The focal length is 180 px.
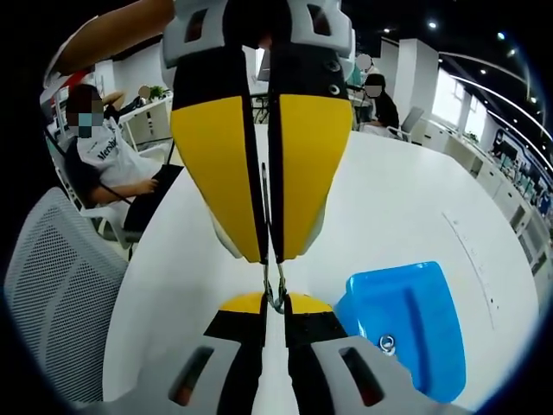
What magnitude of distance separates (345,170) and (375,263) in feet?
0.741

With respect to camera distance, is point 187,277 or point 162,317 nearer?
point 162,317

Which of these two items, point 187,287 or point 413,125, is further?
point 413,125

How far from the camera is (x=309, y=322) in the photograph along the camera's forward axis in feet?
0.237

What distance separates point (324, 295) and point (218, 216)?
16.8 cm

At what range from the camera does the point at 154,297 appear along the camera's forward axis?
155mm

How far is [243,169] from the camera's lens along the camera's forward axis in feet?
0.149

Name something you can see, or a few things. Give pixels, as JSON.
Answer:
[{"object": "tweezers", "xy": [274, 290]}]

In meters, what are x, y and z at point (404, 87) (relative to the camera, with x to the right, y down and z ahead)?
(2.693, -2.637, 2.505)

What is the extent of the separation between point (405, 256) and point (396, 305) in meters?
0.083

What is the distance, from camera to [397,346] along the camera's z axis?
120 mm

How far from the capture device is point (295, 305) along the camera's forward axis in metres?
0.087

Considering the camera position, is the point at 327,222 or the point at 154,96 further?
the point at 154,96

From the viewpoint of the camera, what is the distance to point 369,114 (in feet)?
6.337

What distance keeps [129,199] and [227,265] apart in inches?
27.14

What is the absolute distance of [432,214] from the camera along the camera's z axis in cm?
27.4

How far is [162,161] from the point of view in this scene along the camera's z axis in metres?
0.826

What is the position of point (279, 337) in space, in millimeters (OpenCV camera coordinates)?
(1, 119, 142)
